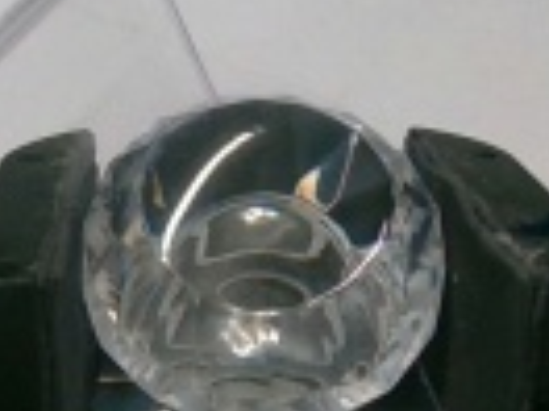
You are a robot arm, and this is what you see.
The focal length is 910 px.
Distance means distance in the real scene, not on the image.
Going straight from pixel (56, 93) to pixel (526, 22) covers 0.147 metres.
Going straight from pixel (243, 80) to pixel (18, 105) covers 0.068 metres.
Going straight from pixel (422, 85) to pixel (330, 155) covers 0.196 metres.
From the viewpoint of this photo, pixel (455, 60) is 0.281 metres away.
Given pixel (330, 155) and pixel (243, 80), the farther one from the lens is pixel (243, 80).
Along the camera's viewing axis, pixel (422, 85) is 0.275 metres out.
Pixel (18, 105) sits 0.267 metres from the camera.
